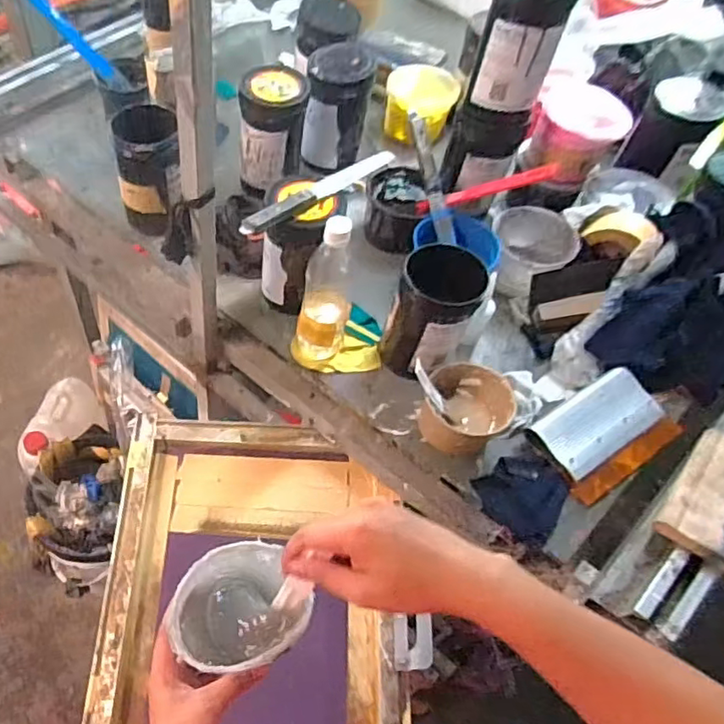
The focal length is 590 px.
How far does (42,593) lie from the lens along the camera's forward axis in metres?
1.276

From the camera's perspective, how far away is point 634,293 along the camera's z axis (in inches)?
37.50

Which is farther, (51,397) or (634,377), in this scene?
(51,397)

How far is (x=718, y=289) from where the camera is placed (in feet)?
3.146

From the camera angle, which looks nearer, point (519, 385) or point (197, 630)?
point (197, 630)

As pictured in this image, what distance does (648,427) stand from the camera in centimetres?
90.1

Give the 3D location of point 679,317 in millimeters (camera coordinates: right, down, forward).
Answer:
(410, -39, 947)

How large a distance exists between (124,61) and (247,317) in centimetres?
69.6

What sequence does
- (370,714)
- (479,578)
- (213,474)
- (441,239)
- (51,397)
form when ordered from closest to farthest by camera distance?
(479,578)
(370,714)
(213,474)
(441,239)
(51,397)

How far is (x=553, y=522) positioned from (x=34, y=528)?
3.216 ft

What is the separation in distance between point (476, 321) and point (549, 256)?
18.4 cm

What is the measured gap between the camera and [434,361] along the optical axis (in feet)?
2.821

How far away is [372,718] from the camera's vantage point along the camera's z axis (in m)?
0.709

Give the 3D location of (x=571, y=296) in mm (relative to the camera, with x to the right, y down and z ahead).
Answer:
(285, -76, 987)

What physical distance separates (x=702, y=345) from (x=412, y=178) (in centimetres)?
47.9

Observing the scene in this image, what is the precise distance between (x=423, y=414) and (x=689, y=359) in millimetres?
375

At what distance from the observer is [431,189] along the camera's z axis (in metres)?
0.997

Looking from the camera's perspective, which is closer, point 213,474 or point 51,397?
point 213,474

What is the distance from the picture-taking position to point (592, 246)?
0.990 meters

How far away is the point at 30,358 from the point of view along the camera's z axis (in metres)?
1.723

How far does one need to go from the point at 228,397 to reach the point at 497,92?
0.568 metres

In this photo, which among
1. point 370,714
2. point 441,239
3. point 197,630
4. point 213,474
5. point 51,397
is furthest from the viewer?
point 51,397

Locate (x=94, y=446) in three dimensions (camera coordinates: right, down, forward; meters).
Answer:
(-0.600, 0.188, 1.227)
